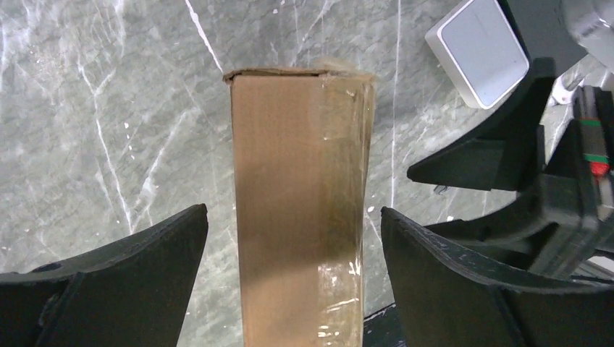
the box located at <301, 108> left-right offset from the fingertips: 4mm right
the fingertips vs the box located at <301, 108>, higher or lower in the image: lower
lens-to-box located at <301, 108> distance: 132mm
